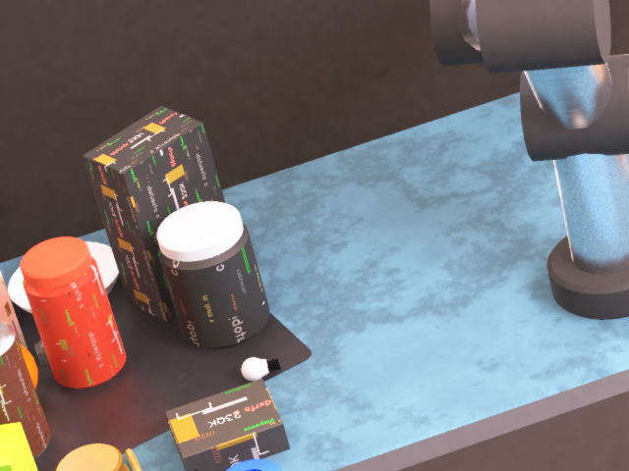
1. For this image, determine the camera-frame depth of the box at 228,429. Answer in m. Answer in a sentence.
It's about 2.04 m away.
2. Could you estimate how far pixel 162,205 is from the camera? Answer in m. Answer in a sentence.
That's 2.19 m.
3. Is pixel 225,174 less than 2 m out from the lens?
no
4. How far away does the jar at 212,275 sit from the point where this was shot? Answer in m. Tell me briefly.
Looks like 2.14 m.
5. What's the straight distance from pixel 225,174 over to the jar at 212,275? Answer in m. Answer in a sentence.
The distance is about 0.53 m.
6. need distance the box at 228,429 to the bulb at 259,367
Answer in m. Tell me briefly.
Roughly 0.10 m.
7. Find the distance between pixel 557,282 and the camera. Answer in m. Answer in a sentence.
It's roughly 2.11 m from the lens.
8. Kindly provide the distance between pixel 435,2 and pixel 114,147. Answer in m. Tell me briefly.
Just about 0.34 m.
